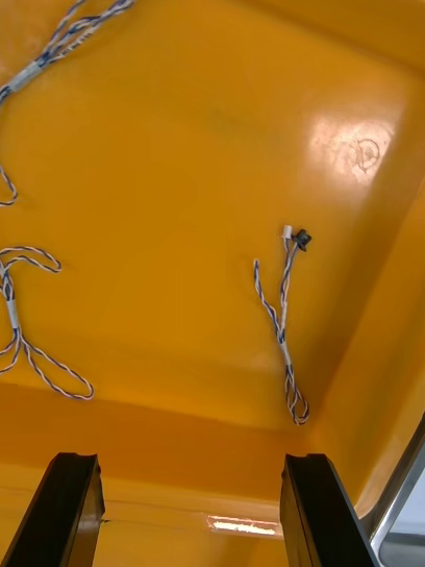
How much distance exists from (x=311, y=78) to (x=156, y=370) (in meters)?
0.213

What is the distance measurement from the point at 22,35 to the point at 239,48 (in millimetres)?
118

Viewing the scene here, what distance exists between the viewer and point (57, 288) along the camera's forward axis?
0.840 feet

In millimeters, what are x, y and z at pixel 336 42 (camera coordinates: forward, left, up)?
(236, -73, 141)

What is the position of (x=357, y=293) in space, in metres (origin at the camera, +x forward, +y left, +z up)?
(0.297, -0.103, -0.007)

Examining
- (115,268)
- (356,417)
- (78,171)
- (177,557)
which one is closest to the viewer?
(78,171)

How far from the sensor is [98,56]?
216 millimetres

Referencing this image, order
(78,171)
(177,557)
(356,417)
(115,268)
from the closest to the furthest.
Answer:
(78,171), (115,268), (356,417), (177,557)

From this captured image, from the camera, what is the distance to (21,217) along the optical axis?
0.237 metres

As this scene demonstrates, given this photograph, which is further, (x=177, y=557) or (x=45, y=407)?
(x=177, y=557)

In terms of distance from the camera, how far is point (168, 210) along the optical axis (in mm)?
252

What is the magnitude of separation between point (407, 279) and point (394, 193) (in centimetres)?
5.8

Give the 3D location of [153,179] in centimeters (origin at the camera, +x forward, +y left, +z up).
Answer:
(24.4, 3.5, 6.2)

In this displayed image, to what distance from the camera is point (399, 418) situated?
0.853 feet

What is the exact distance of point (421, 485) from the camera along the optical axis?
0.364 metres

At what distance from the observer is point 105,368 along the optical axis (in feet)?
0.923

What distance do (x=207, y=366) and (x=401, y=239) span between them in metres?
0.160

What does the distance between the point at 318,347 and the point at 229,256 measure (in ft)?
0.327

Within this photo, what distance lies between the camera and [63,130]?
22.5cm

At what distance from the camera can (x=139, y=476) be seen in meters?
0.245

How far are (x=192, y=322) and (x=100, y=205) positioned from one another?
98 mm

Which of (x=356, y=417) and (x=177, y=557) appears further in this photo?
(x=177, y=557)

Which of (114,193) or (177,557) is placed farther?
(177,557)
